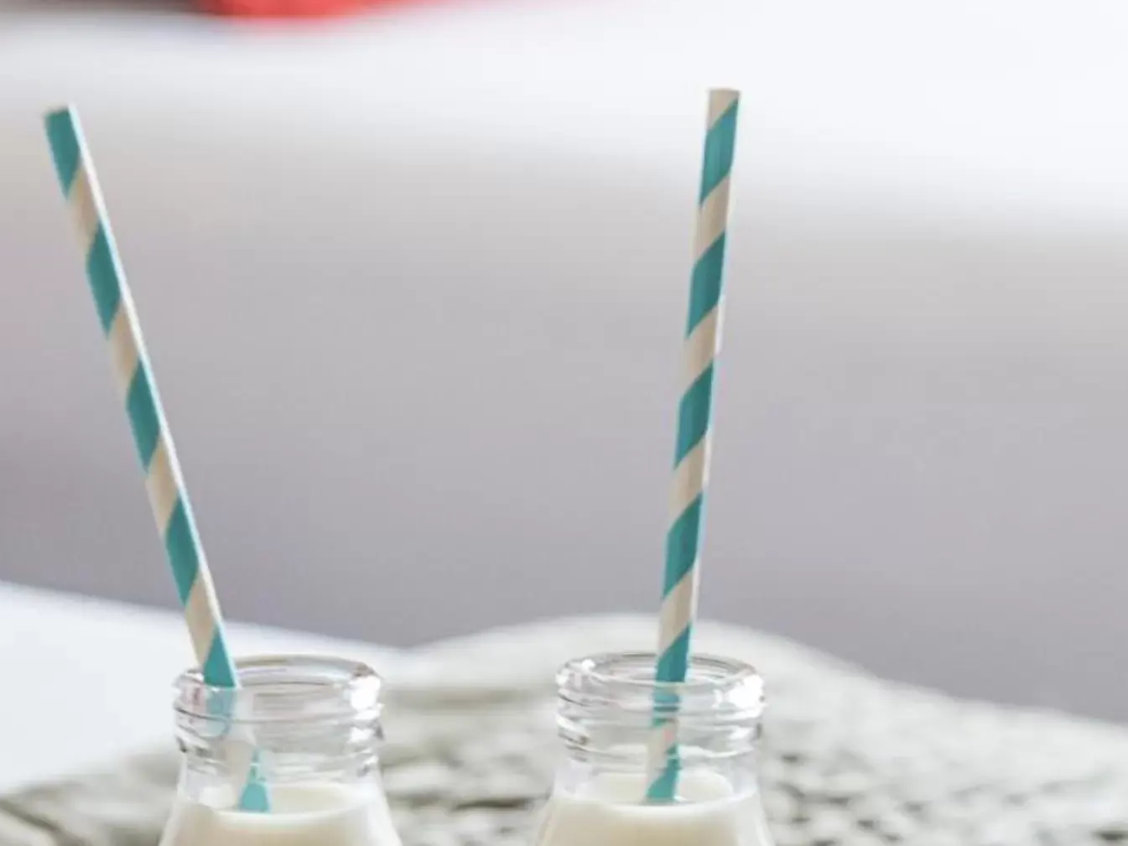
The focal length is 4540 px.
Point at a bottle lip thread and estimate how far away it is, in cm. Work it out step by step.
Pixel: (661, 701)
Opposite edges: (558, 693), (764, 703)
Size in the image = sqrt((764 - 558)^2 + (703 - 693)^2) = 206 px
True size: about 3.7 cm
Distance = focal length * true size / size in the image = 4540 * 3.7 / 206 = 81.5 cm
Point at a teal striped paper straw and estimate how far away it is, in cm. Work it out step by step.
Pixel: (693, 429)
Opposite edges: (658, 796), (724, 87)
Size in the image = sqrt((724 - 658)^2 + (796 - 87)^2) = 712 px
True size: about 12.5 cm
Distance = focal length * true size / size in the image = 4540 * 12.5 / 712 = 79.7 cm
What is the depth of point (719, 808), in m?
0.820
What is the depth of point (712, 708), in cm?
81.1
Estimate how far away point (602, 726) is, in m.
0.815
